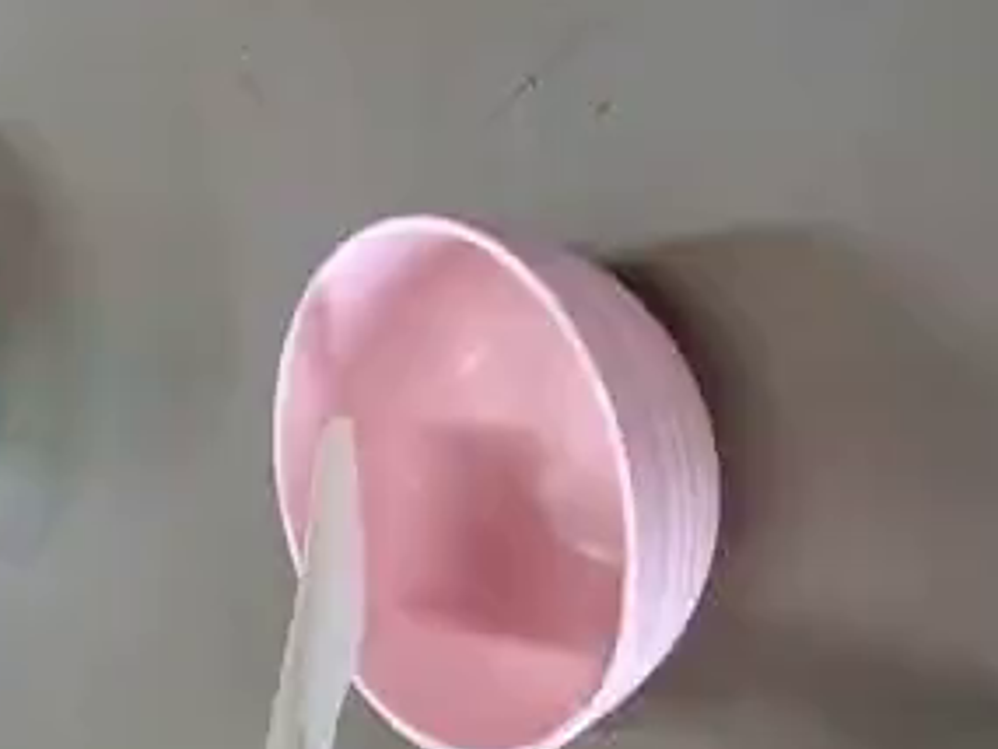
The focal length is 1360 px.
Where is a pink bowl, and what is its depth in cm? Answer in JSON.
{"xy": [541, 477], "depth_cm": 32.6}
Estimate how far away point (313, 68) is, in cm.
40.7
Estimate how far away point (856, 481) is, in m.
0.27
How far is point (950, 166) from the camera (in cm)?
24.9
